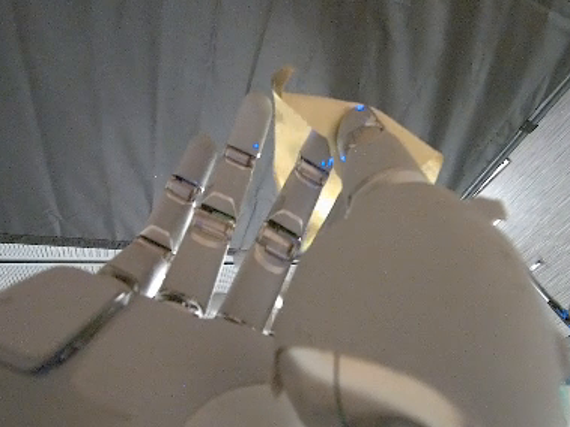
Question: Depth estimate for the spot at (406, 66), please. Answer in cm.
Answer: About 77.6 cm from the camera.

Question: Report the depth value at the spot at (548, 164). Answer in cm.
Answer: It's 191.1 cm away.

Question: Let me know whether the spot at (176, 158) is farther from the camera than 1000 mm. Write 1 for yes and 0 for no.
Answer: 0

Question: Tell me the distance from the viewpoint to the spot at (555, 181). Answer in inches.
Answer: Depth: 73.9 in.

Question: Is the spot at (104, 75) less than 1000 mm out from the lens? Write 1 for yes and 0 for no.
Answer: 1

